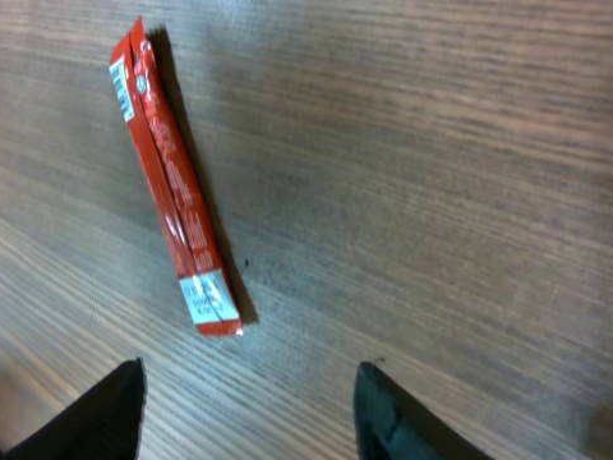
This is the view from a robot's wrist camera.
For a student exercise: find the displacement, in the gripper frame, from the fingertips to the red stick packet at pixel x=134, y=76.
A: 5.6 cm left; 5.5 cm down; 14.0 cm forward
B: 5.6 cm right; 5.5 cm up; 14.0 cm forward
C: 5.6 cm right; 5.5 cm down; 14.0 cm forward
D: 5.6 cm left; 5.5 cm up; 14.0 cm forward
D: 5.6 cm left; 5.5 cm up; 14.0 cm forward
